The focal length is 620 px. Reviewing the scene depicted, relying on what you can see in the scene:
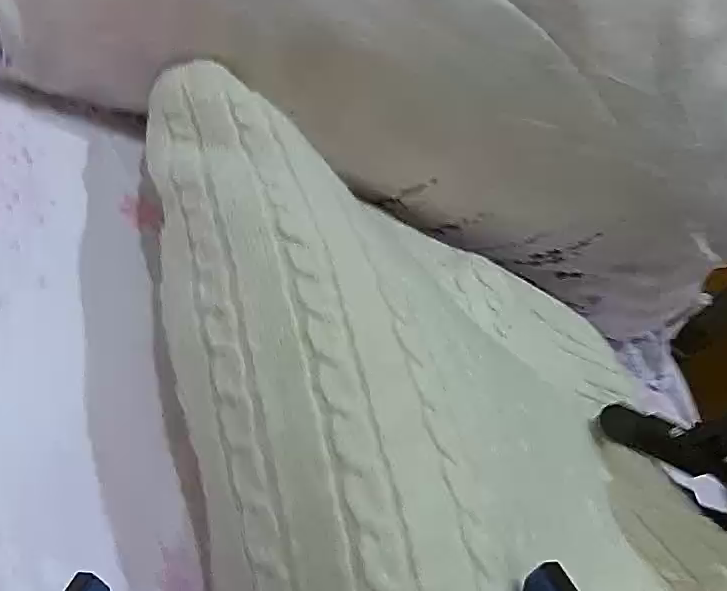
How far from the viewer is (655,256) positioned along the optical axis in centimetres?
34.3

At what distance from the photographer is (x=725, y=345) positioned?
4.808ft

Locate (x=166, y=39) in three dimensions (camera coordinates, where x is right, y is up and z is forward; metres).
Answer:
(-0.069, 0.096, 0.204)

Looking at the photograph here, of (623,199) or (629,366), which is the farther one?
(629,366)

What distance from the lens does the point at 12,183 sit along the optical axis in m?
0.17

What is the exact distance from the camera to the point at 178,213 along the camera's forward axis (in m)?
0.16

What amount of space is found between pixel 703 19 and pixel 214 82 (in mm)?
223

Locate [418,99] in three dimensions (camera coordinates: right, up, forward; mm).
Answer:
(23, 79, 239)

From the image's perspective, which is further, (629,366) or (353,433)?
(629,366)

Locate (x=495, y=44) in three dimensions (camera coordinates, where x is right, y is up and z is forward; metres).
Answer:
(0.052, 0.101, 0.226)

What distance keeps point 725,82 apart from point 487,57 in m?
0.14

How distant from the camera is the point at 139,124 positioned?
0.23 meters

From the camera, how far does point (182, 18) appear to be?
0.20 metres

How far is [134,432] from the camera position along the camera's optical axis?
14.2 cm

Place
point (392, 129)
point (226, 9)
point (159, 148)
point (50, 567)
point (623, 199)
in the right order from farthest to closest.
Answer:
point (623, 199)
point (392, 129)
point (226, 9)
point (159, 148)
point (50, 567)

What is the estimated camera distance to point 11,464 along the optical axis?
0.375ft

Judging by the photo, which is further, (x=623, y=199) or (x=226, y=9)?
(x=623, y=199)

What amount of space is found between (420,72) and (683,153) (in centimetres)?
14.7

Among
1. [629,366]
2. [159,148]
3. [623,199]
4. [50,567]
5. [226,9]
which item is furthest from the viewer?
[629,366]

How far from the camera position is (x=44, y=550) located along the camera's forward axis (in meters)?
0.11

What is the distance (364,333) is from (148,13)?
0.14 metres

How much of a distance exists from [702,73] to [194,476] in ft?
0.92

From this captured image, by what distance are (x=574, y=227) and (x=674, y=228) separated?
67 millimetres
